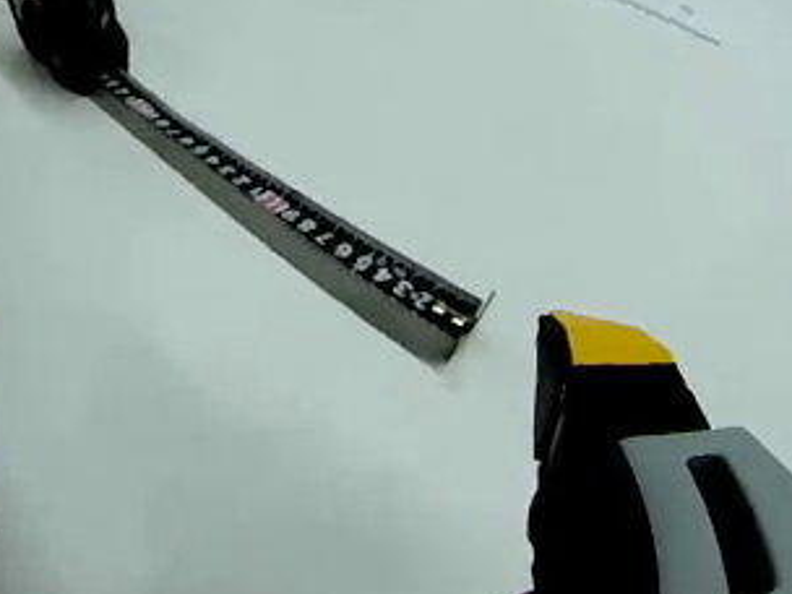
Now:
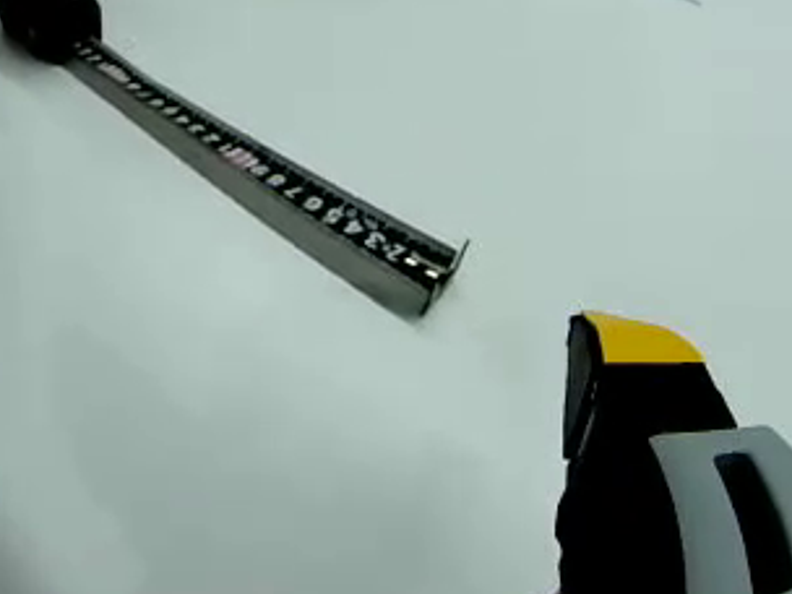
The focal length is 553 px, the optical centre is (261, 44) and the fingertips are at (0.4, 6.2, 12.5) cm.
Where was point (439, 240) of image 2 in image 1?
[465, 290]
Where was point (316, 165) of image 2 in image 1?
[343, 212]
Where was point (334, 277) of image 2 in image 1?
[361, 322]
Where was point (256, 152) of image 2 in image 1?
[287, 196]
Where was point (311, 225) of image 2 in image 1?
[341, 271]
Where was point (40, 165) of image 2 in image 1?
[67, 198]
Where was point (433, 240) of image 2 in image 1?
[460, 290]
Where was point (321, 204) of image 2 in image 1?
[351, 251]
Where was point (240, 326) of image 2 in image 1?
[270, 369]
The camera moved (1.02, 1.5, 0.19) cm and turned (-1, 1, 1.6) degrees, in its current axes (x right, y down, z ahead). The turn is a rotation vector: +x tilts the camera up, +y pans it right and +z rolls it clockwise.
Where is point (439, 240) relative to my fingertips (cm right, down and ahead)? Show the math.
Match in image 1: (465, 290)
Lens distortion: too large to triangulate
Estimated depth ≈ 20.3 cm
Right of the camera ≈ 7.1 cm
Down from the camera ≈ 7.8 cm
From the fingertips = (right, down, depth) − fingertips = (7.1, 7.8, 20.3) − (0.4, 6.2, 12.5) = (6.7, 1.6, 7.8) cm
Would the fingertips close on that exact spot? no
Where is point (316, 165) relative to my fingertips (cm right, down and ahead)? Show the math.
Match in image 1: (343, 212)
Lens distortion: too large to triangulate
Estimated depth ≈ 23.9 cm
Right of the camera = (x − centre x) × depth ÷ focal length = (316 − 261) × 23.9 ÷ 553 = 2.4 cm
Down from the camera = (y − centre y) × depth ÷ focal length = (165 − 44) × 23.9 ÷ 553 = 5.2 cm
From the fingertips = (right, down, depth) − fingertips = (2.4, 5.2, 23.9) − (0.4, 6.2, 12.5) = (2.0, -1.0, 11.4) cm
Would the fingertips close on that exact spot? no
